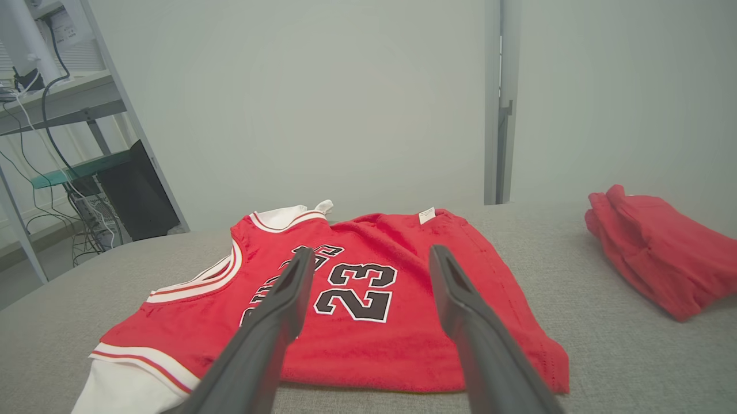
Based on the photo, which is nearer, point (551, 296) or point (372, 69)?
point (551, 296)

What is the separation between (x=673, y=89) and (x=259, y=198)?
105.1cm

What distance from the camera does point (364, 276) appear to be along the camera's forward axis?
32.7cm

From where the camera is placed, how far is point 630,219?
0.865ft

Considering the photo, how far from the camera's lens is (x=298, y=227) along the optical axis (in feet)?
1.47

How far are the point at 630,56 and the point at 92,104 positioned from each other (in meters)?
1.49

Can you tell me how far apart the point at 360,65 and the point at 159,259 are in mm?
583

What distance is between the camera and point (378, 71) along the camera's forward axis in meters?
0.66

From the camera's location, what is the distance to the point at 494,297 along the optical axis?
26.5cm

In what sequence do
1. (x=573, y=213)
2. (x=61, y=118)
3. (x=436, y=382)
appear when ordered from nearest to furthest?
(x=436, y=382) → (x=573, y=213) → (x=61, y=118)

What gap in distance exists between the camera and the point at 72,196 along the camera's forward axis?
4.281ft

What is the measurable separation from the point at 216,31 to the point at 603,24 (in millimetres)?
858

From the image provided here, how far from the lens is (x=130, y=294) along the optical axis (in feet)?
1.26

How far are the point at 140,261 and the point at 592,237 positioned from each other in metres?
0.69

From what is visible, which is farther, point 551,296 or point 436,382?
point 551,296

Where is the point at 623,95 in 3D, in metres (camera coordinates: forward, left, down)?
(0.602, -0.564, -0.300)

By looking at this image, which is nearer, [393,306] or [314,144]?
[393,306]

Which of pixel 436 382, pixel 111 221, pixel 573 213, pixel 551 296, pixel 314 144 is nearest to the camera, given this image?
pixel 436 382

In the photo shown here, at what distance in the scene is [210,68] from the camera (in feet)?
2.33

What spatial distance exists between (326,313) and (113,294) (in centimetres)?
33.9

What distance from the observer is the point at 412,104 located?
68.5 cm

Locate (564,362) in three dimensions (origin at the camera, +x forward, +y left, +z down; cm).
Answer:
(19.1, -13.5, 9.1)

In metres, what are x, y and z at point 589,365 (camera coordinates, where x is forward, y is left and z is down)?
(0.203, -0.162, 0.099)
